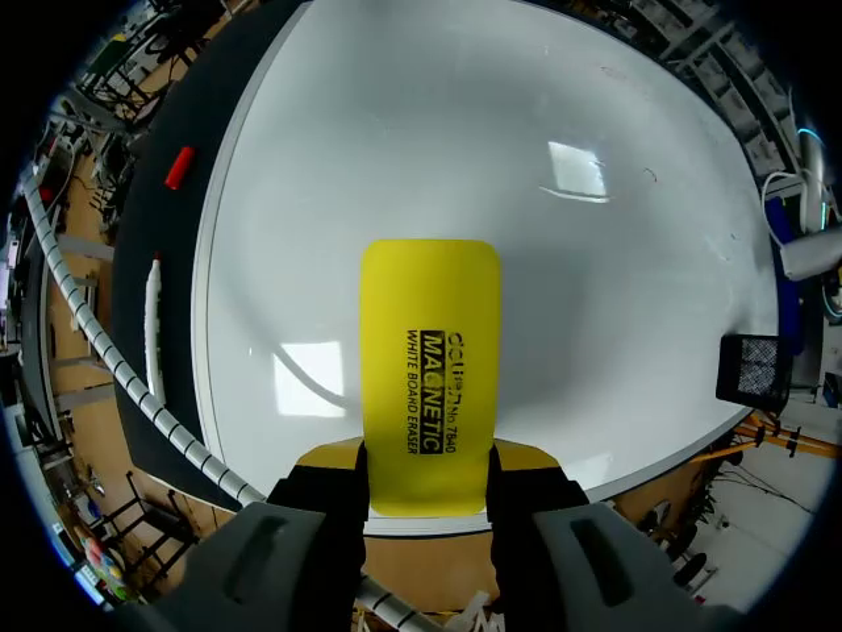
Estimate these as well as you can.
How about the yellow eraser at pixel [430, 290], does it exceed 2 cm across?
Yep.
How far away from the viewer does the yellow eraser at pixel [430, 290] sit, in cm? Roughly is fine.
~9 cm.
